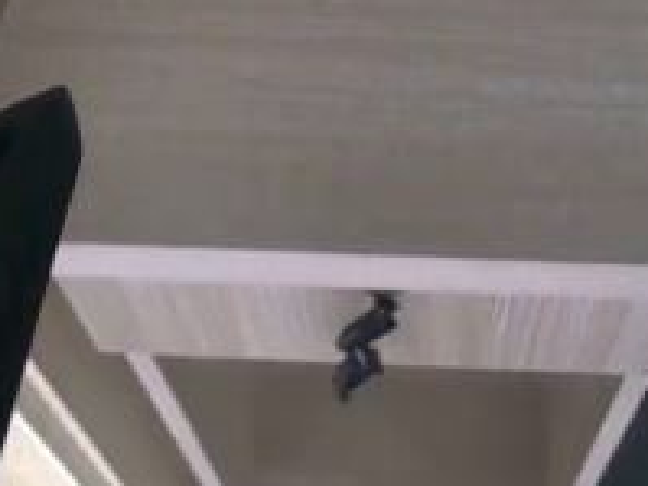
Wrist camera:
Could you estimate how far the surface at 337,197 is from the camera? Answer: 40.8 centimeters
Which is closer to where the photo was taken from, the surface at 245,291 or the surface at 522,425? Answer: the surface at 245,291
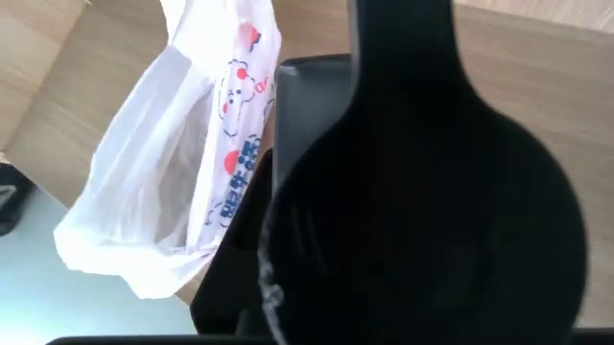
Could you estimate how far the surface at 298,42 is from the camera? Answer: 43.4 centimeters
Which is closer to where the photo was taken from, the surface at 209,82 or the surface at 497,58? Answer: the surface at 497,58
